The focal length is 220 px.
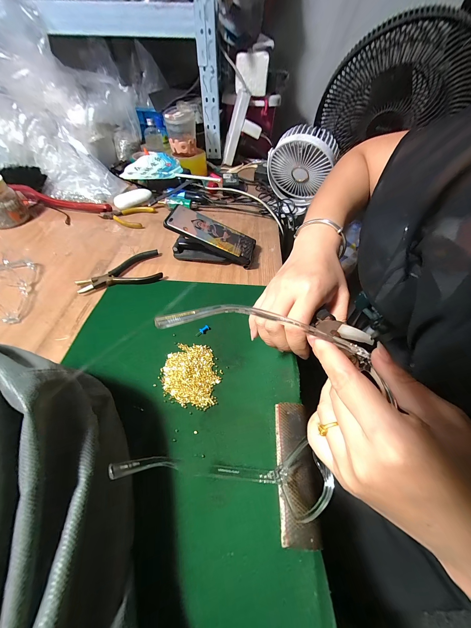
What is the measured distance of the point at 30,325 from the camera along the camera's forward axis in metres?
0.329

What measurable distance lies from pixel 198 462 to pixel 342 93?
93.1cm

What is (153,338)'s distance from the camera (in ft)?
1.019

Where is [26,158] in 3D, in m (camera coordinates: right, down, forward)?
(-0.537, -0.399, 0.559)

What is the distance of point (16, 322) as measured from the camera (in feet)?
1.079

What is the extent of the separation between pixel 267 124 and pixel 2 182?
75.0 cm

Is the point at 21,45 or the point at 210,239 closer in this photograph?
the point at 210,239

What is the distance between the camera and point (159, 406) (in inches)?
10.27

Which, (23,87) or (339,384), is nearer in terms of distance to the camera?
(339,384)

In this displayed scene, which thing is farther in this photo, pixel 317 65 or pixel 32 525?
pixel 317 65

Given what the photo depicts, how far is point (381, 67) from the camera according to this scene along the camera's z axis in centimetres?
55.8

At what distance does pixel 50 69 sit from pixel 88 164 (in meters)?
0.297

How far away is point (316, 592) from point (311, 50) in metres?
1.367

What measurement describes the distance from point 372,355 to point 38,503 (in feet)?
0.762

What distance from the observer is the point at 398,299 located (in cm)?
25.3

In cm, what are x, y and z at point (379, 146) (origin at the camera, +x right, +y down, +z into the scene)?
(17.9, -20.8, 27.1)

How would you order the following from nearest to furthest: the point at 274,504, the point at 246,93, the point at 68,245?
the point at 274,504 < the point at 68,245 < the point at 246,93

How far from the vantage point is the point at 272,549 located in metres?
0.187

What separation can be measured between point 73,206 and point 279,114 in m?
0.793

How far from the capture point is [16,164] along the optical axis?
22.21 inches

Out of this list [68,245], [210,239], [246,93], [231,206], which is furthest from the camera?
[246,93]

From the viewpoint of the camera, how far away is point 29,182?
568 millimetres

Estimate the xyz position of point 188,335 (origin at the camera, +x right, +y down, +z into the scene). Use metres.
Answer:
(-0.069, 0.031, 0.316)
